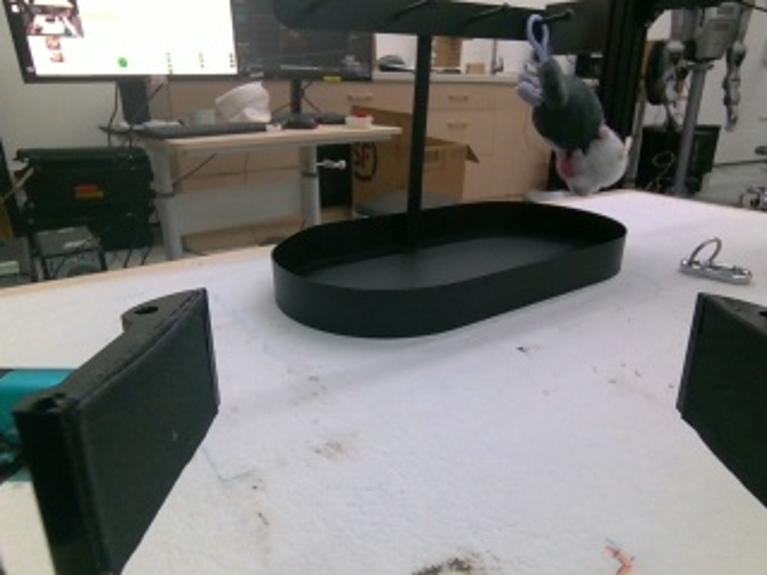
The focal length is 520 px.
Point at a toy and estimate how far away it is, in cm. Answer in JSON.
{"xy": [559, 99], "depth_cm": 43.0}
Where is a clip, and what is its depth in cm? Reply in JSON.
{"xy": [732, 274], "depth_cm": 39.5}
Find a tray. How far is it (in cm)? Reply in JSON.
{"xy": [408, 274], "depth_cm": 40.1}
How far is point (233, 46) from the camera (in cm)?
166.8
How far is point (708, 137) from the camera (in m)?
3.62
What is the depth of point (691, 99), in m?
3.29
